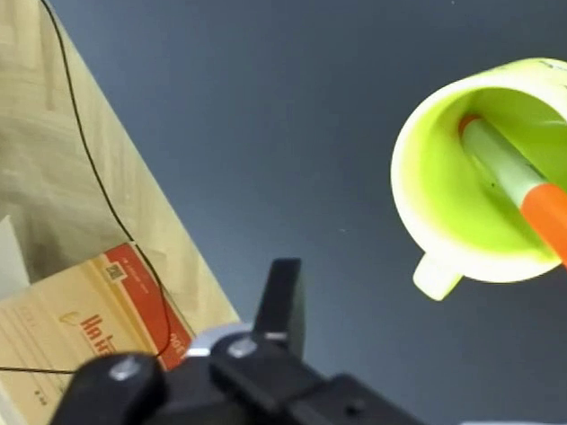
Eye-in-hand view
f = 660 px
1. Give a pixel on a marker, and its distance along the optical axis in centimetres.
(x=542, y=200), 24.3 centimeters
